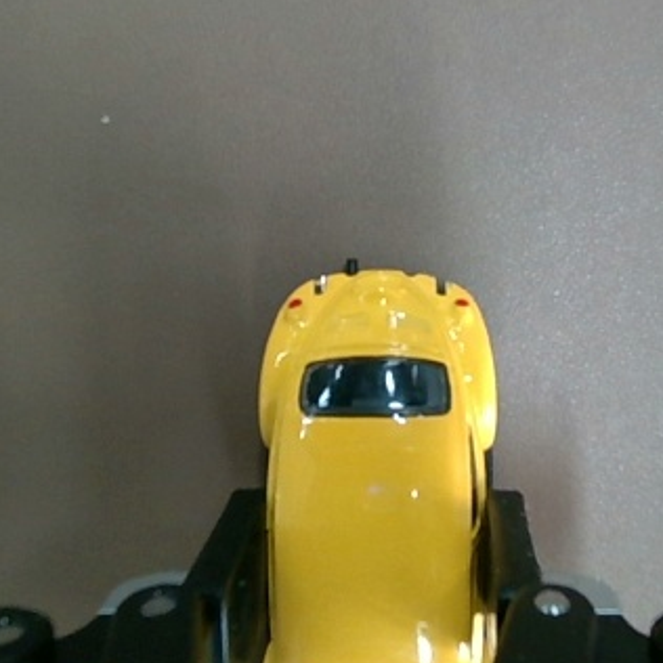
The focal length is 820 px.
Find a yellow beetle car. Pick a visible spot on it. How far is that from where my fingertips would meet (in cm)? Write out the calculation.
Where the fingertips would meet: at (375, 534), depth ≈ 16.4 cm
Yellow beetle car: at (374, 405), depth ≈ 13.8 cm
Forward = object depth - fingertip depth = 13.8 - 16.4 = -2.6 cm
Right of the fingertips ≈ 0.2 cm
Down from the fingertips ≈ -3.2 cm
Straight-line distance = √(forward² + right² + down²) = √((-2.6)² + 0.2² + (-3.2)²) = 4.1 cm
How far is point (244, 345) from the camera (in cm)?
17.3
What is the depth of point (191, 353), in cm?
17.2
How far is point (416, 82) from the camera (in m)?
0.177
